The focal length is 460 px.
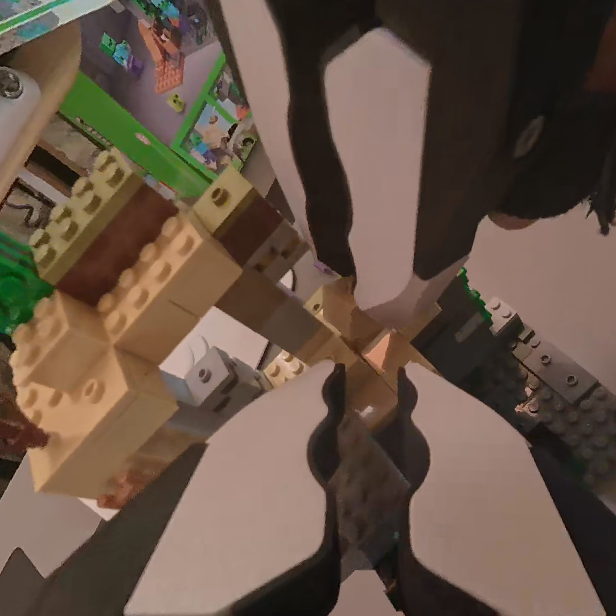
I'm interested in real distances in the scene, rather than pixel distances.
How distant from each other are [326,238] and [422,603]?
0.343 ft

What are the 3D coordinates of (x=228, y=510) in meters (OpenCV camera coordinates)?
(-0.013, 0.035, 0.075)

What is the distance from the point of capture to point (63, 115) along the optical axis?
18.02 inches

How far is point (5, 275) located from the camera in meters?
0.113

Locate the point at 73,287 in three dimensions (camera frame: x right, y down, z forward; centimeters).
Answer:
(-5.4, -0.3, 12.1)

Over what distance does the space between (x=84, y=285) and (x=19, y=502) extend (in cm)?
40.9

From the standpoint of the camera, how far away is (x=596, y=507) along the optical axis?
69 millimetres

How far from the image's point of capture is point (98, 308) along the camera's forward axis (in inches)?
4.78

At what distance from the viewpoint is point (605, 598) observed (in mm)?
53

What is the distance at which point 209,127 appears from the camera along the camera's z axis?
1.437 ft

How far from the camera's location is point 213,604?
0.059 metres

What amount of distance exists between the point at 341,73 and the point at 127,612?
89 mm

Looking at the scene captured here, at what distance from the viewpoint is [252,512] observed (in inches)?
2.93

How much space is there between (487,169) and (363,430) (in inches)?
3.83

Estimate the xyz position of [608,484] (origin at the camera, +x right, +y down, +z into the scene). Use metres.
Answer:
(0.128, 0.075, 0.169)

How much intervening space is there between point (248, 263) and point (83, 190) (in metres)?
0.040

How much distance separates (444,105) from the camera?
6.7 cm
